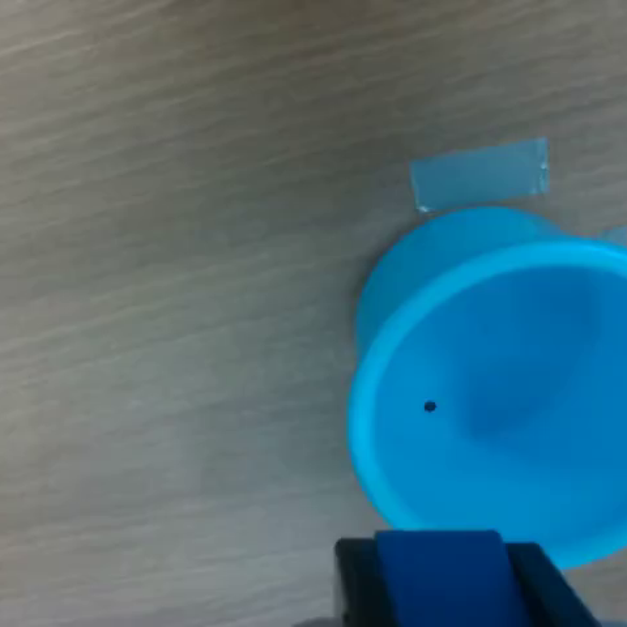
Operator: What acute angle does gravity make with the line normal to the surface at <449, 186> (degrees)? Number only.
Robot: 0
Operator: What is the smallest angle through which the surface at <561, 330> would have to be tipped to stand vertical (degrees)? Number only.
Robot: 72
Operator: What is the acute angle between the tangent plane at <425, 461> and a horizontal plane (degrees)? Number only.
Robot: 89
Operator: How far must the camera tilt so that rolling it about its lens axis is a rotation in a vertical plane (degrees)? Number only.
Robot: 69
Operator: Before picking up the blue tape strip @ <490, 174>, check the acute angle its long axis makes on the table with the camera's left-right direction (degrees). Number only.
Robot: 8
